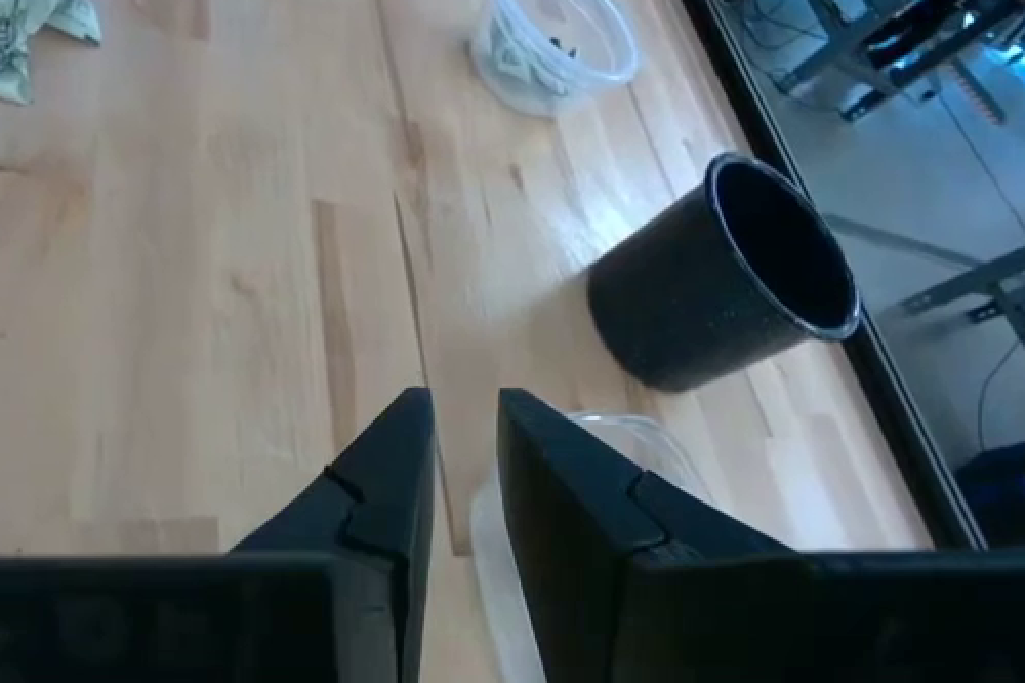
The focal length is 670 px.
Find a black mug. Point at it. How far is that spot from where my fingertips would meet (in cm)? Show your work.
Where the fingertips would meet: pixel (481, 425), depth ≈ 10.9 cm
Black mug: pixel (722, 286), depth ≈ 29.1 cm
Forward = object depth - fingertip depth = 29.1 - 10.9 = 18.2 cm
Right of the fingertips ≈ 12.3 cm
Down from the fingertips ≈ -2.9 cm
Distance = √(forward² + right² + down²) = √(18.2² + 12.3² + (-2.9)²) = 22.2 cm
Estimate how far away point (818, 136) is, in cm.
292.2
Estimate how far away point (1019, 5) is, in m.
2.730
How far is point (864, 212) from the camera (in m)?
2.764
